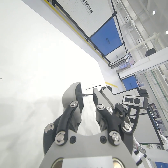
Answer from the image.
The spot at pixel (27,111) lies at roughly 163 millimetres from the camera.
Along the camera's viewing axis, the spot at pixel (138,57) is 3555 millimetres out.
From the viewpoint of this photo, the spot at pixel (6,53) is 179 millimetres away.
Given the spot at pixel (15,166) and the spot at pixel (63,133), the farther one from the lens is the spot at pixel (15,166).
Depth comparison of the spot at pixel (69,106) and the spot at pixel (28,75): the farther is the spot at pixel (28,75).
